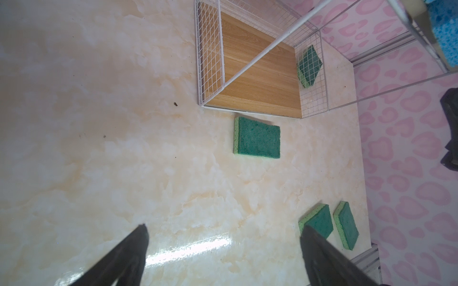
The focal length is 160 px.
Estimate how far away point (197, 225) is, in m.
0.263
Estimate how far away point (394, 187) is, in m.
0.605
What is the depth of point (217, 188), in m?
0.289
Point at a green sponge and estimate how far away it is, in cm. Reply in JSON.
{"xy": [256, 136], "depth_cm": 32.7}
